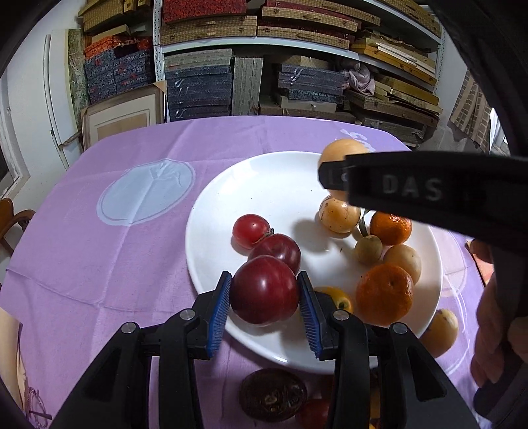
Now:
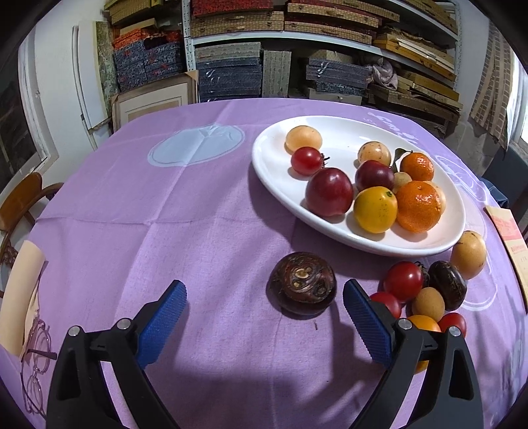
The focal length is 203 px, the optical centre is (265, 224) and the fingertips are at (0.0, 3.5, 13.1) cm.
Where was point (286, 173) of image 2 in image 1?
[229, 245]
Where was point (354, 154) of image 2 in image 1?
[317, 204]
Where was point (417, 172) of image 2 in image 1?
[391, 235]
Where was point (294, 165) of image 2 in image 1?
[236, 237]
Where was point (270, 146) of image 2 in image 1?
[214, 206]
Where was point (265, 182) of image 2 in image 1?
[191, 275]
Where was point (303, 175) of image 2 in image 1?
[245, 249]
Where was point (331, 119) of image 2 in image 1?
[292, 155]
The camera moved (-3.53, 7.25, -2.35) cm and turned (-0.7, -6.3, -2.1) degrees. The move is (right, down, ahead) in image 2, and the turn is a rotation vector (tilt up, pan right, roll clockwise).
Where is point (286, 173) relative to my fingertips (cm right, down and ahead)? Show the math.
Same point in image 1: (229, 245)
Lens distortion: small
With the camera's turn undone = (229, 245) rotated by (0.7, 6.3, 2.1) degrees = (251, 241)
Shift in y = 241 - 173 = 68 px
Pixels from centre = 241 - 224 = 17 px
Depth = (focal length × move down - pixels from centre × move ahead) / shift = (203 × 7.25 - 17 × (-2.35)) / 68 = (1471.75 - (-39.95)) / 68 = 1511.7 / 68 = 22.2 cm
Right of the camera ≈ 2.4 cm
Down from the camera ≈ -5.8 cm
From the fingertips = (right, down, depth) - fingertips = (2.4, -5.8, 22.2) - (0.0, 3.5, 13.1) = (2.4, -9.3, 9.1) cm
Would the fingertips close on that exact spot? no
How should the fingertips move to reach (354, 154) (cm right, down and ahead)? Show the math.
Same point in image 1: (317, 204)
Lens distortion: too large to triangulate
Depth by eye ≈ 25.4 cm
Right of the camera ≈ 12.6 cm
Down from the camera ≈ -9.9 cm
From the fingertips = (right, down, depth) - fingertips = (12.6, -9.9, 25.4) - (0.0, 3.5, 13.1) = (12.6, -13.4, 12.3) cm
Would the fingertips close on that exact spot? no
